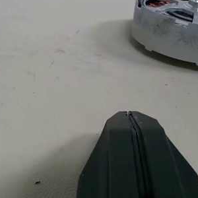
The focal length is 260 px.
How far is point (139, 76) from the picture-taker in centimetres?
15.4

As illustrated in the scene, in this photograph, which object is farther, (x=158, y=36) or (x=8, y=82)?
(x=158, y=36)

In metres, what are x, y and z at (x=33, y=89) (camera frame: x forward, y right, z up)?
(0.133, -0.033, 0.005)

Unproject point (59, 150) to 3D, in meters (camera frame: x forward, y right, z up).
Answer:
(0.101, -0.015, -0.020)

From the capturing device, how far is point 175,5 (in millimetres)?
187

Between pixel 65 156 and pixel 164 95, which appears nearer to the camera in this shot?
pixel 65 156

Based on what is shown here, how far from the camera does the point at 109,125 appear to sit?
0.286 ft

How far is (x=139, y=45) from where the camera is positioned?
0.619 ft

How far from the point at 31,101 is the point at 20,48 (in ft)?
0.182

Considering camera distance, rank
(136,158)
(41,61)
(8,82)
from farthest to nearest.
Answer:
1. (41,61)
2. (8,82)
3. (136,158)

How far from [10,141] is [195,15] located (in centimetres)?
13.8

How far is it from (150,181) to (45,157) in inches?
1.95

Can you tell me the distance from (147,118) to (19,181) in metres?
0.049

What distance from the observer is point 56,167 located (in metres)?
0.094

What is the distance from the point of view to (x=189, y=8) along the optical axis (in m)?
0.181

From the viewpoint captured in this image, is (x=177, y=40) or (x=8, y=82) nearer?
(x=8, y=82)

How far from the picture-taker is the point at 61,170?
9.3 cm

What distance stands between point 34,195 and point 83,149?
25 millimetres

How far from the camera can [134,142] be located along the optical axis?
0.239 feet

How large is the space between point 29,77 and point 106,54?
5.5 centimetres

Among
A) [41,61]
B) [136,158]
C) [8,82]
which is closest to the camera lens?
[136,158]

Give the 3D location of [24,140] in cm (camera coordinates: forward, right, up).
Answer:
(10.5, -3.0, -1.6)

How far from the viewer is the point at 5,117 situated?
0.376 feet
